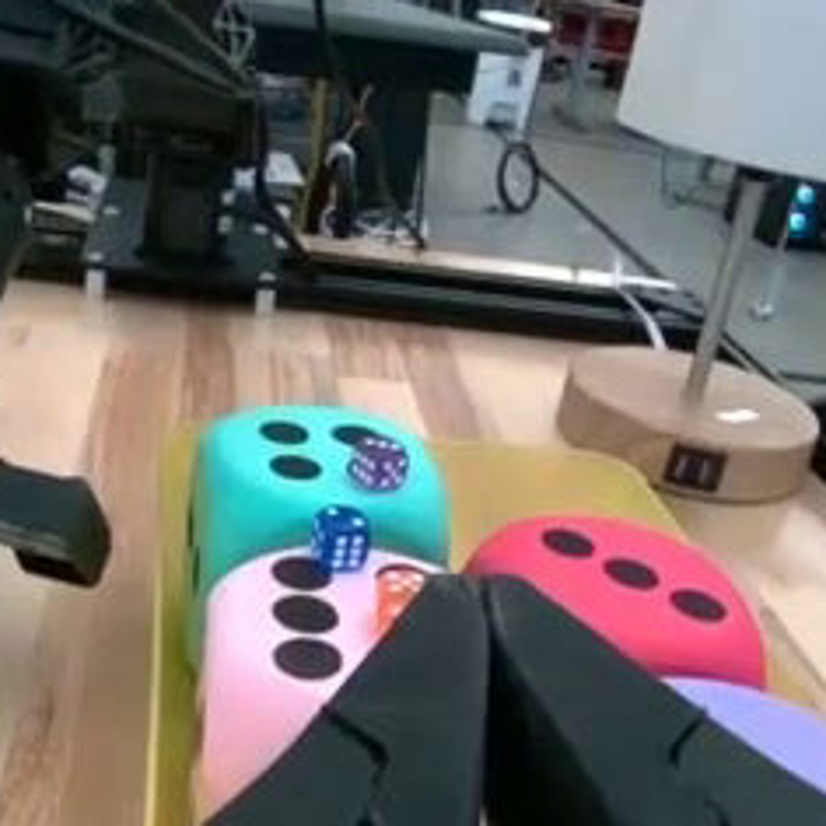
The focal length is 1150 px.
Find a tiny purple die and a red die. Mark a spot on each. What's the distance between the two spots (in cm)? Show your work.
Tiny purple die: at (379, 456), depth ~ 37.1 cm
Red die: at (635, 582), depth ~ 34.1 cm
Offset across the image ~ 8.4 cm
Depth offset = 37.1 - 34.1 = 3.0 cm
Distance = sqrt(offset across the image**2 + depth offset**2) = sqrt(8.4**2 + 3.0**2) = 8.9 cm
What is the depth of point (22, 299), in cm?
68.9
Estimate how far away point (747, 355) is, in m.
0.766
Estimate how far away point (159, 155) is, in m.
0.717
